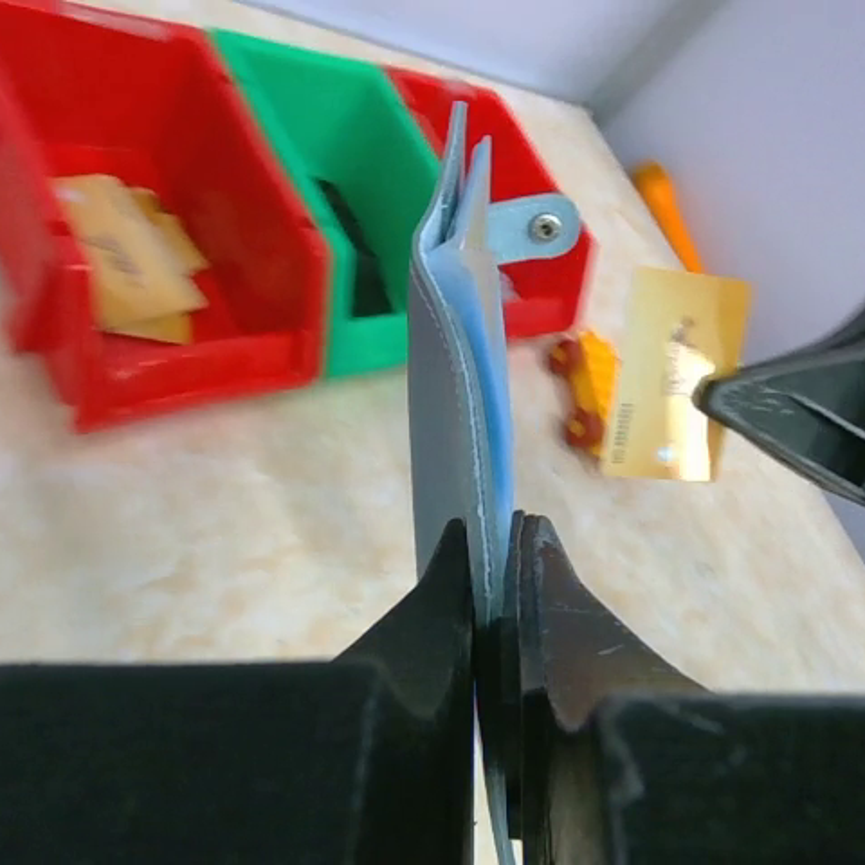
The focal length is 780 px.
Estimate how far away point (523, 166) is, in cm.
56.6
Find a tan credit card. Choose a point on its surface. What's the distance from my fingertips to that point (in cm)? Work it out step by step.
Where the fingertips would meet: pixel (505, 534), depth ≈ 14.9 cm
Tan credit card: pixel (691, 307), depth ≈ 31.6 cm
Ahead = object depth - fingertip depth = 31.6 - 14.9 = 16.7 cm
Right of the fingertips ≈ 7.5 cm
Down from the fingertips ≈ -7.0 cm
Total distance = √(ahead² + right² + down²) = √(16.7² + 7.5² + (-7.0)²) = 19.6 cm
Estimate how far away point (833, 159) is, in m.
0.790
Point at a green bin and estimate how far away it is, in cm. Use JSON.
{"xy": [325, 100], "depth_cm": 46.4}
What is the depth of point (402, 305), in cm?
49.0
